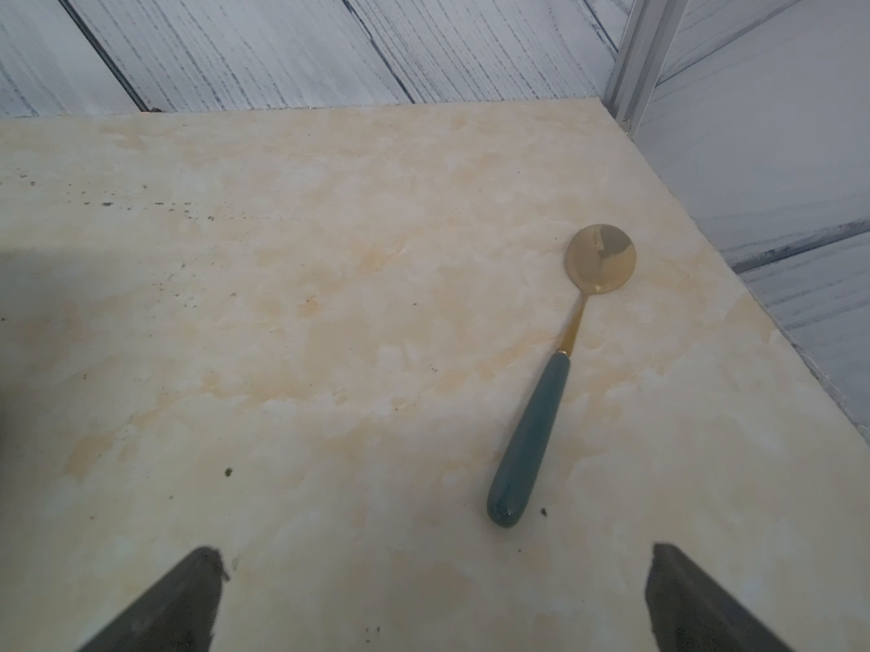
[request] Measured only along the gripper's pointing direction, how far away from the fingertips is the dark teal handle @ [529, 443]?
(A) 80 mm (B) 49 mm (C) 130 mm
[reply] (A) 80 mm
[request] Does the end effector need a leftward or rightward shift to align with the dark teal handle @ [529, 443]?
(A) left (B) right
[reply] (B) right
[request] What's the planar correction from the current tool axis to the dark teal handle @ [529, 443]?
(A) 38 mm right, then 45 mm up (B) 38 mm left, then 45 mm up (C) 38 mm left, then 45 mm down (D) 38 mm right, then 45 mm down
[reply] (D) 38 mm right, then 45 mm down
